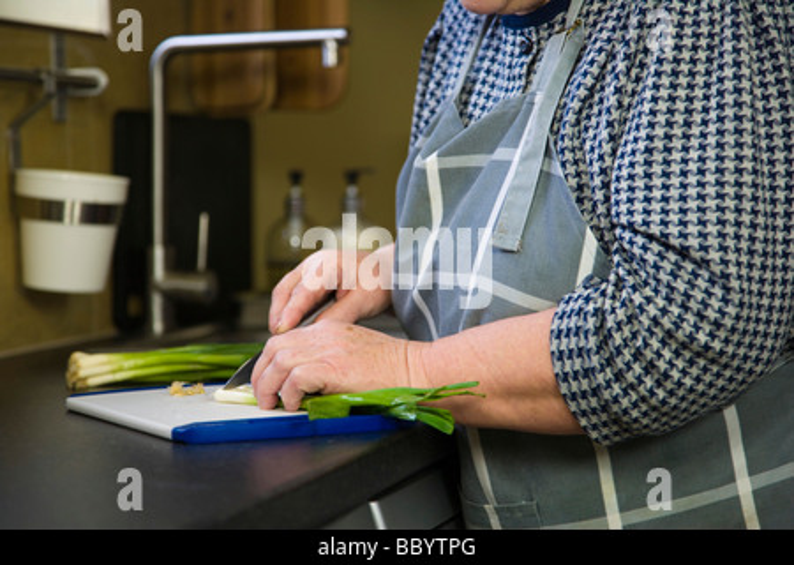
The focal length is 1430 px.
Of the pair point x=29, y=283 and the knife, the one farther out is point x=29, y=283.
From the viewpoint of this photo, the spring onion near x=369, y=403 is 4.1 feet away.
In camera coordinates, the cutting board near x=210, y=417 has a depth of 4.3 feet.
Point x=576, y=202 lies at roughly 4.2 feet from the camera.
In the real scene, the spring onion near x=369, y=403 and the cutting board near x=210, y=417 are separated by 0.5 feet, point to point.
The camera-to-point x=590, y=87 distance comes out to 4.2 feet.
